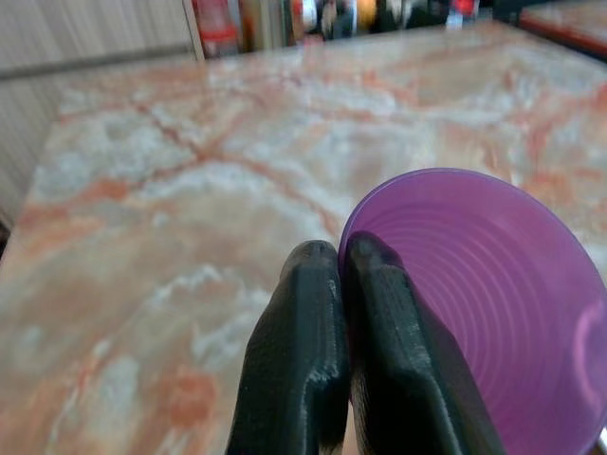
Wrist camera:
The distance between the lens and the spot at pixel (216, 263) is 34.3 centimeters.
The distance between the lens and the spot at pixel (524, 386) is 10.3 centimeters.
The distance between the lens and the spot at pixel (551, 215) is 11.4 centimeters.
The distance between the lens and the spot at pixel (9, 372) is 26.9 centimeters.
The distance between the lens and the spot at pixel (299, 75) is 66.4 centimeters.
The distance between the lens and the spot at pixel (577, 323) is 10.3 centimeters.
